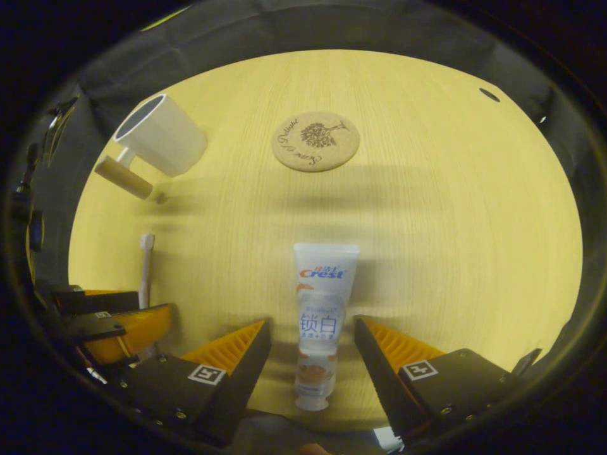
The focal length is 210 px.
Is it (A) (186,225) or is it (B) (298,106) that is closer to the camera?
(A) (186,225)

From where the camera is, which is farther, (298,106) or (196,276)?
(298,106)

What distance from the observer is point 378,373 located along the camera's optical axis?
7.7 centimetres

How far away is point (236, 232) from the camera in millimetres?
185

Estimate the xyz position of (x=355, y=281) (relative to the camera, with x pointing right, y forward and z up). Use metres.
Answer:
(0.042, 0.156, -0.050)

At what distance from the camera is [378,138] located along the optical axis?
0.19m

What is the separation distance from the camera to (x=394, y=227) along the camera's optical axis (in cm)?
16.3

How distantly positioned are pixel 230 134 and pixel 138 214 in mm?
179

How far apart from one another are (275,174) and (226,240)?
8.8 centimetres

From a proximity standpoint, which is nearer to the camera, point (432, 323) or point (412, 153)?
point (432, 323)

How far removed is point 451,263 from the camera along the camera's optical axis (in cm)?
14.4

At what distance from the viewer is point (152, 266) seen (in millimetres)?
192

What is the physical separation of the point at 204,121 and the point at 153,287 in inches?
10.73

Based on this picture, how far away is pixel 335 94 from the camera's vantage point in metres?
0.22

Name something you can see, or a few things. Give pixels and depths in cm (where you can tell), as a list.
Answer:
- round cork coaster (315, 141): 19.8 cm
- toothbrush (145, 265): 18.8 cm
- white toothpaste tube (319, 316)

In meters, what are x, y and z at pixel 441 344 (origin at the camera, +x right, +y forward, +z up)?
(0.127, 0.124, -0.122)

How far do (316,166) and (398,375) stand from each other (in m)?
0.20

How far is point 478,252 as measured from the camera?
0.14 m
